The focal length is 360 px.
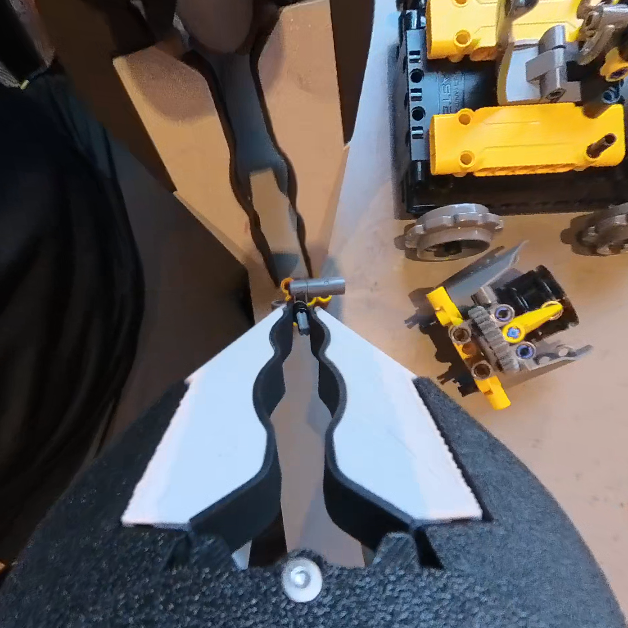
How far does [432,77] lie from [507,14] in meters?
0.040

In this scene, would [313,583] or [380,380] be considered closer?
[313,583]

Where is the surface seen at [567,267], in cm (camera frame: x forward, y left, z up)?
(18.6, -12.5, 2.1)

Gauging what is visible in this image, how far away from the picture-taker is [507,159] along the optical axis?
0.151 metres

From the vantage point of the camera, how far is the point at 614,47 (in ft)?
0.456

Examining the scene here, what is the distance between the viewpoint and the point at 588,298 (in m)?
0.183

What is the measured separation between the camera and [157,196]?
0.294 meters

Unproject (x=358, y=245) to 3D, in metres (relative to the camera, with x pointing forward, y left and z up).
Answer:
(0.189, -0.023, 0.033)

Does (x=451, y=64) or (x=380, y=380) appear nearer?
(x=380, y=380)

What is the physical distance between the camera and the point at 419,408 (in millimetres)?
86

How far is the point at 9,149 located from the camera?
207 mm

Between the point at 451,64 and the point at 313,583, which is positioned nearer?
the point at 313,583

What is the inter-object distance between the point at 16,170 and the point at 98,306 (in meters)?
0.084

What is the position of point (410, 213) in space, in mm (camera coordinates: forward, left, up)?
(172, -44, 44)

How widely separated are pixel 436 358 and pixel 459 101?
11.3cm

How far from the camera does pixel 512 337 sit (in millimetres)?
139

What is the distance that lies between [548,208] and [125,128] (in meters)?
0.180

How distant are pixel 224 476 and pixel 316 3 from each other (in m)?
0.130

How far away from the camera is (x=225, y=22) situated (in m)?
0.127

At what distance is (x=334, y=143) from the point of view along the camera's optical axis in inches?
5.38

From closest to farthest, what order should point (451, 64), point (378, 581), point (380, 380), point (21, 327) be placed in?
point (378, 581) < point (380, 380) < point (451, 64) < point (21, 327)

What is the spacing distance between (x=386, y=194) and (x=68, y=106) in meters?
0.279

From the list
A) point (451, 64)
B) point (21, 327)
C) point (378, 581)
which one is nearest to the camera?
point (378, 581)
